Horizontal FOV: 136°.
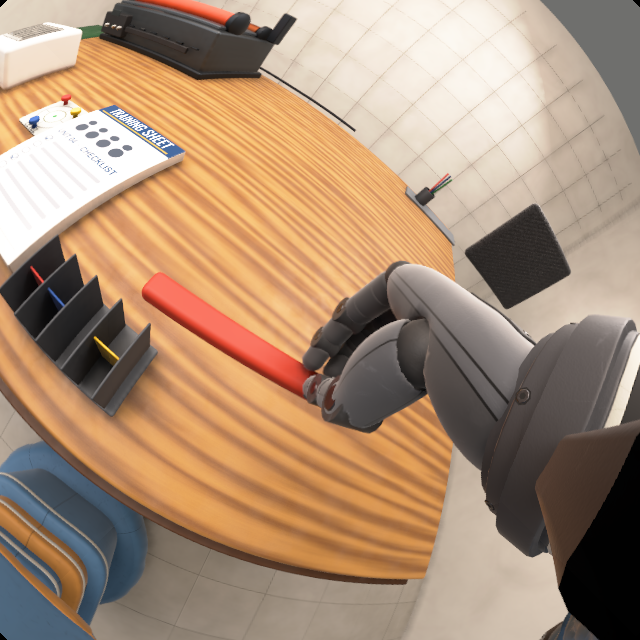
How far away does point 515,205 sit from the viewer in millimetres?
1691

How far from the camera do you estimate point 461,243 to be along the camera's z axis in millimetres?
2147

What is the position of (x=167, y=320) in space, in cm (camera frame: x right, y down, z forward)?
(-21.5, 0.1, 33.9)

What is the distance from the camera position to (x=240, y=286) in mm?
435

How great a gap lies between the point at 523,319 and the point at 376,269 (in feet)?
6.423

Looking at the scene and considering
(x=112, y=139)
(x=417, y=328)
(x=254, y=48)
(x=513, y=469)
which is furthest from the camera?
(x=254, y=48)

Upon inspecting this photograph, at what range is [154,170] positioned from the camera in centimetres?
40.5

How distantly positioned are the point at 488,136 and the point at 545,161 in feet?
1.719

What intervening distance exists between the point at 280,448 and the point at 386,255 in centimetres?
61.0

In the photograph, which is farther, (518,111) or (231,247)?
(518,111)

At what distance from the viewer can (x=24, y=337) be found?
7.76 inches

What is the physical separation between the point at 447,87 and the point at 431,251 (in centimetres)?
150.0

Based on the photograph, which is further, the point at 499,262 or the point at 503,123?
the point at 503,123

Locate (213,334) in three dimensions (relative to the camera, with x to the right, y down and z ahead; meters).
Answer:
(-0.065, 0.009, 0.157)

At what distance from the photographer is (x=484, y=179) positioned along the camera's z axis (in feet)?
5.484

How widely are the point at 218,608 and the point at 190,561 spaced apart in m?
0.258

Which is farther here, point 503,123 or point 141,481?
point 503,123

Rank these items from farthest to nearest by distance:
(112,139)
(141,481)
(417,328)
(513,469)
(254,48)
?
(254,48) → (112,139) → (141,481) → (417,328) → (513,469)

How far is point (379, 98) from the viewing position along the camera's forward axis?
1.523m

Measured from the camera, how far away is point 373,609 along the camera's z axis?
32.76 inches

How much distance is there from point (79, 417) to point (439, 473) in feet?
2.253

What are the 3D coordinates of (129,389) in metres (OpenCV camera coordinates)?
(-0.235, 0.086, 0.267)

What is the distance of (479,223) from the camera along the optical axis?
1.947 meters
